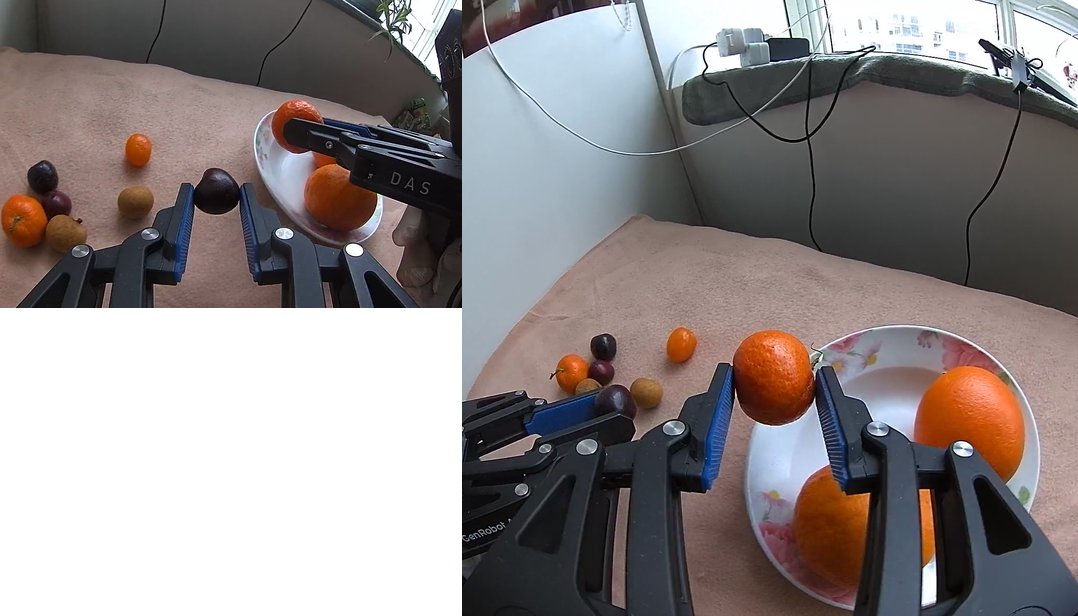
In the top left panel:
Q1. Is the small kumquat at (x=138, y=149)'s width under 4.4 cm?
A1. yes

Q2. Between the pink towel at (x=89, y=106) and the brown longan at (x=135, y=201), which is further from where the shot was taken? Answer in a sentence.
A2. Of the brown longan at (x=135, y=201) and the pink towel at (x=89, y=106), the more remote from the camera is the pink towel.

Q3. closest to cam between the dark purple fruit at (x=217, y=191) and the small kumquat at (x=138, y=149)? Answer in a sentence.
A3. Between the small kumquat at (x=138, y=149) and the dark purple fruit at (x=217, y=191), the nearer to the camera turns out to be the dark purple fruit.

